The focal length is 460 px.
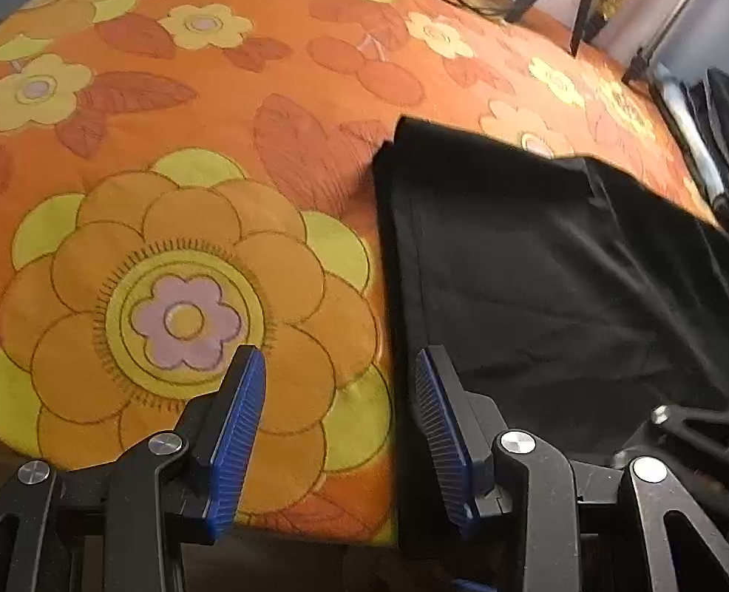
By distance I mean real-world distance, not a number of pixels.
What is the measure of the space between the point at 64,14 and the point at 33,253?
19.7 centimetres

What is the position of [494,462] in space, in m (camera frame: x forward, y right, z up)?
(0.079, 0.024, -0.032)

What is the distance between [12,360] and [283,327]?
0.110 m

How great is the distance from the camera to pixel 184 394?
6.07 inches

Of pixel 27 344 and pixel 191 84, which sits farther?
pixel 191 84

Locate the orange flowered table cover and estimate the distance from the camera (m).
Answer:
(173, 163), 0.196 m

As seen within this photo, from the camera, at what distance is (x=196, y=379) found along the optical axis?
159mm

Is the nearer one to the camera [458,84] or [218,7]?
[218,7]

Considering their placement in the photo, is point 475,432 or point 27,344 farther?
point 27,344

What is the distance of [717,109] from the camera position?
1.458 feet

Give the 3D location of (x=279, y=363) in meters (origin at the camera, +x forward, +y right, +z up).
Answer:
(0.173, -0.033, -0.027)

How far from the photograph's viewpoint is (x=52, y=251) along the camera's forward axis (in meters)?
0.156

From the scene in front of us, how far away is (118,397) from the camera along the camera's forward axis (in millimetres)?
144

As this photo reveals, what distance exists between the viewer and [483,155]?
24.3cm

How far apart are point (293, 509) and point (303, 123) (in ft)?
0.637

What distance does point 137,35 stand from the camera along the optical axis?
0.748ft

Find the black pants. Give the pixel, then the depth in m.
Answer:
[565, 259], 0.258 m

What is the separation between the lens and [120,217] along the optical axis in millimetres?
174

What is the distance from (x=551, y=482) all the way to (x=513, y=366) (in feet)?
0.473
